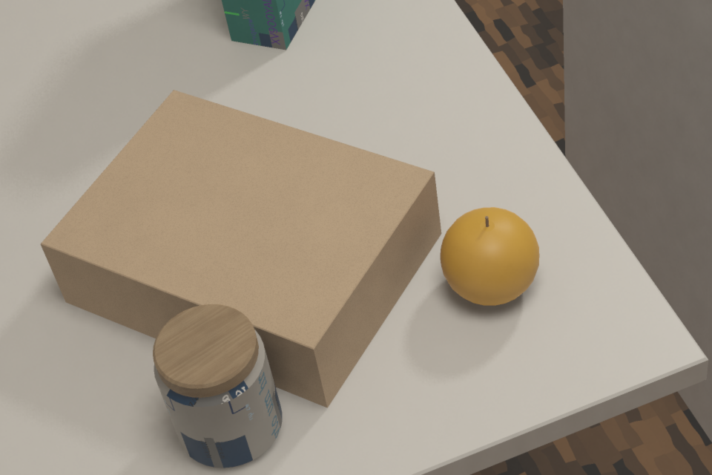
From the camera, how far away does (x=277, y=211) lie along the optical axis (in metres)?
1.14

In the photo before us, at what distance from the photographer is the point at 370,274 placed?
1.10 meters

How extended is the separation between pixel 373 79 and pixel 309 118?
0.247 ft

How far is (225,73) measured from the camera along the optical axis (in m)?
1.38

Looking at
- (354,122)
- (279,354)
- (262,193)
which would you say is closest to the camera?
(279,354)

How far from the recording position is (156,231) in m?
1.14

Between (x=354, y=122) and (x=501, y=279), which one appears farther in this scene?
(x=354, y=122)

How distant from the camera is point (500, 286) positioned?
1.11m

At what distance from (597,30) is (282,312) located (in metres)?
1.02

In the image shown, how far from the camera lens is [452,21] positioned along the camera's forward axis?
4.550ft

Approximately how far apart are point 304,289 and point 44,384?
0.24m

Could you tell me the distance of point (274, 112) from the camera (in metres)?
1.33

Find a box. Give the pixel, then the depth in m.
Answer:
(250, 236), 1.128 m

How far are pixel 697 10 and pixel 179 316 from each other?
0.85 m

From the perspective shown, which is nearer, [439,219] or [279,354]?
[279,354]

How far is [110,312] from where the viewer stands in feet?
3.86

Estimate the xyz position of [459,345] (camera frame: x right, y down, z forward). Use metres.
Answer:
(0.082, 0.085, 1.130)

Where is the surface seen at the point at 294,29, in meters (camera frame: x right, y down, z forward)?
(-0.061, -0.204, 1.395)
